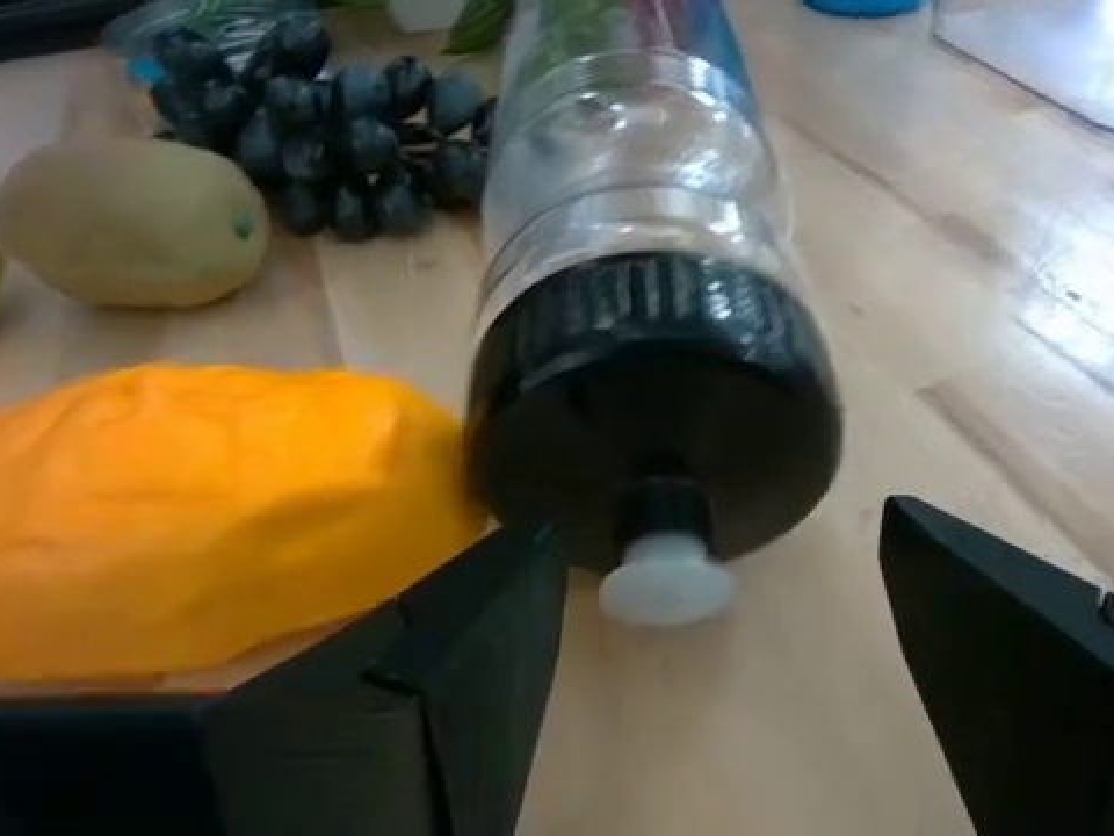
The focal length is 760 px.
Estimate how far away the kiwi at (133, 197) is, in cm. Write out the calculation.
True size ≈ 4.5 cm
Opposite edges: (133, 140), (133, 305)
Size in the image = 305 - 140 = 165 px
Distance from the camera = focal length * true size / size in the image = 760 * 4.5 / 165 = 20.7 cm
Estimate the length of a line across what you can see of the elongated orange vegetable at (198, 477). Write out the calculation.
True size ≈ 5.4 cm
Opposite edges: (190, 367), (213, 666)
Size in the image = sqrt((213 - 190)^2 + (666 - 367)^2) = 300 px
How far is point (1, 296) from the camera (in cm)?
23.4
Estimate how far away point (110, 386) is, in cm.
12.9
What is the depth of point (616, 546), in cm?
12.4
